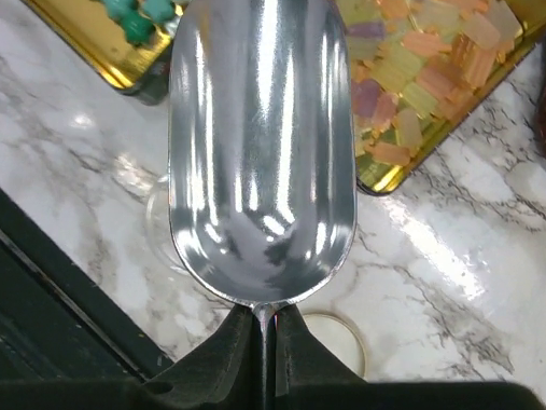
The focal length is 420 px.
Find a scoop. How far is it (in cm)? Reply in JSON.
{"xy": [262, 174], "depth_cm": 12.6}
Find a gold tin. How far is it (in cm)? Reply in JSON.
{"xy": [534, 7], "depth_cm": 27.8}
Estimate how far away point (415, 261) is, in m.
0.34
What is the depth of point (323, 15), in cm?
13.0
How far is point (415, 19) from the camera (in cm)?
30.5
